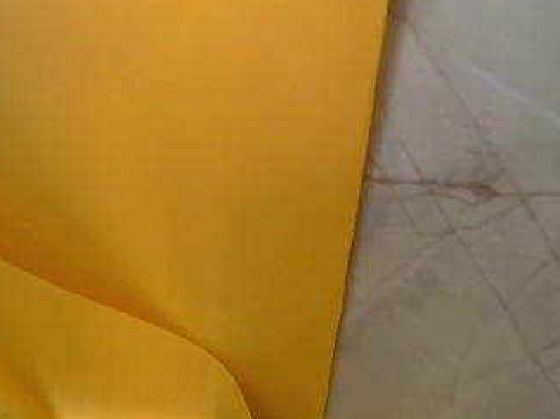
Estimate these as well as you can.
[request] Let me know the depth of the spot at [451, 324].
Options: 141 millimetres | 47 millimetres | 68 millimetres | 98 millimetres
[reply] 68 millimetres
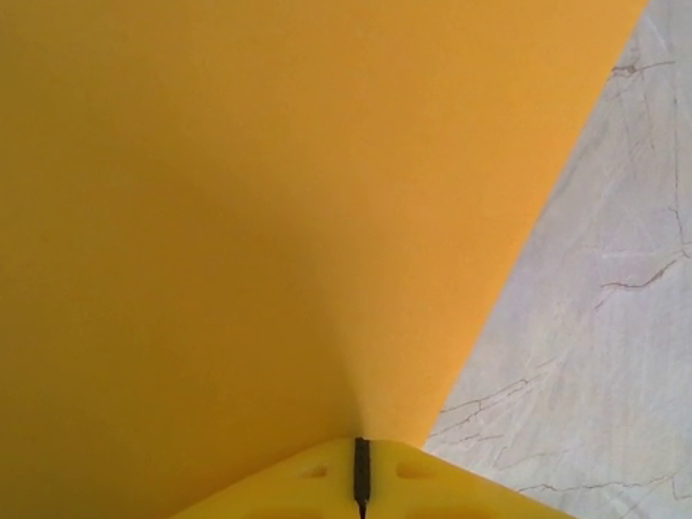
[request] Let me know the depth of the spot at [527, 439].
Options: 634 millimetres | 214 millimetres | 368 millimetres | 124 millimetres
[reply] 124 millimetres
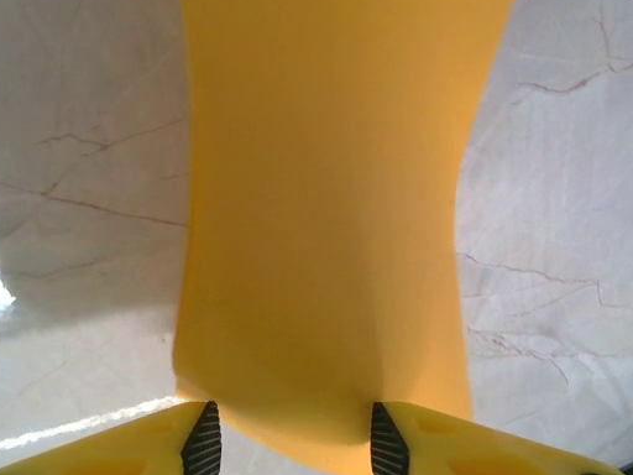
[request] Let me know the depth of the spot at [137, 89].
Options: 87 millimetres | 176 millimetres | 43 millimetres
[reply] 87 millimetres
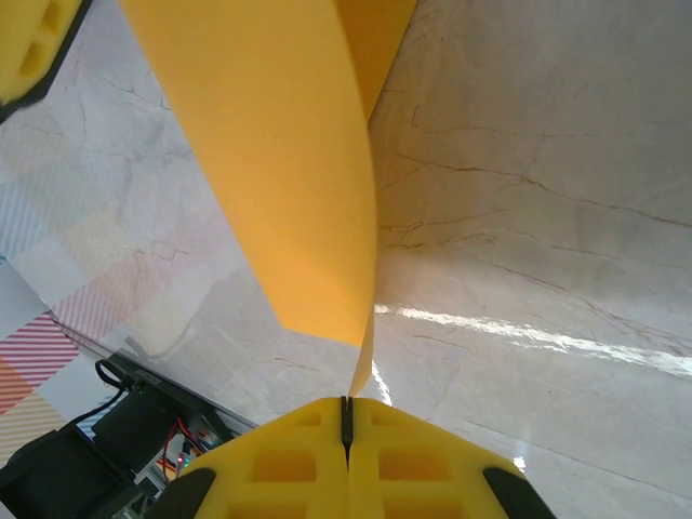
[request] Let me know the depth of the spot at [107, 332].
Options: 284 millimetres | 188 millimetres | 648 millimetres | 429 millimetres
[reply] 429 millimetres
